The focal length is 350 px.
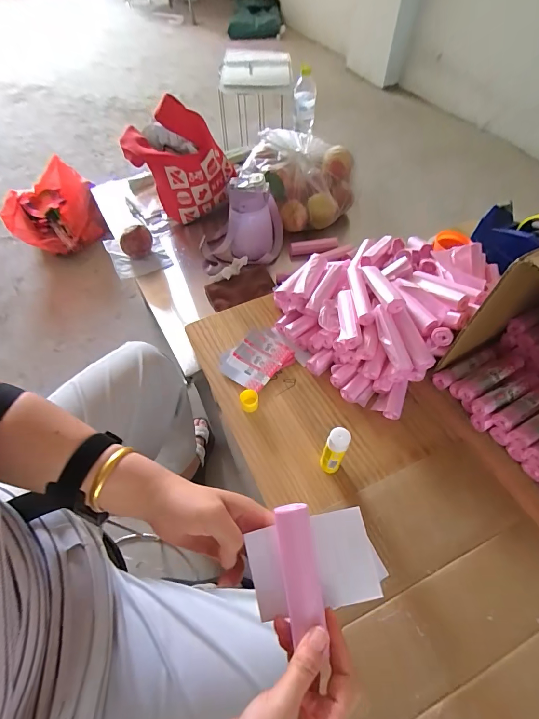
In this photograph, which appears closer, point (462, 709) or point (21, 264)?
point (462, 709)

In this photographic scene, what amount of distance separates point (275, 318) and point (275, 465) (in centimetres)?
30.3

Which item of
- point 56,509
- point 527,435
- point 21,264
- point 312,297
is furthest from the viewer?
point 21,264

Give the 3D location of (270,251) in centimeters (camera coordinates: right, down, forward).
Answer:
(0.4, -27.0, 90.8)

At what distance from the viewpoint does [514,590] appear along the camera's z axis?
1.417ft

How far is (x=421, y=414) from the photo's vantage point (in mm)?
582

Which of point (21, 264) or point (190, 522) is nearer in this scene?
point (190, 522)

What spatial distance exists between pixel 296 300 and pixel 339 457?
308 mm

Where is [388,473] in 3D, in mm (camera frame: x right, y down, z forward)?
(185, 178, 531)

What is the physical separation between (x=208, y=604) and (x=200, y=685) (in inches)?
4.03

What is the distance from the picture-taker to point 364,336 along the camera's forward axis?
1.897ft

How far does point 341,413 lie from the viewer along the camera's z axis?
23.18 inches

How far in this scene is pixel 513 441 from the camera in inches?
20.45

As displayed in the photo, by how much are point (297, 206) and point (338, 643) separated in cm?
88.6

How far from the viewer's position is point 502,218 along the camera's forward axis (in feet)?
2.471

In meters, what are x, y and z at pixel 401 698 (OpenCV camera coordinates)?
(0.148, 0.381, 0.368)

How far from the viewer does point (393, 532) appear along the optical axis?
0.470 m

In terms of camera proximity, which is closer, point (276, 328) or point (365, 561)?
point (365, 561)

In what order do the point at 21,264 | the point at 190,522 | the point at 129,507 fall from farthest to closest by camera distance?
the point at 21,264
the point at 129,507
the point at 190,522

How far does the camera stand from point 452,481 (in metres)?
0.518

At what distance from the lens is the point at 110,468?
1.076 feet

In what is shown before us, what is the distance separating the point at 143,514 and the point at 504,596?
1.506 ft

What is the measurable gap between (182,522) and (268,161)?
2.973ft
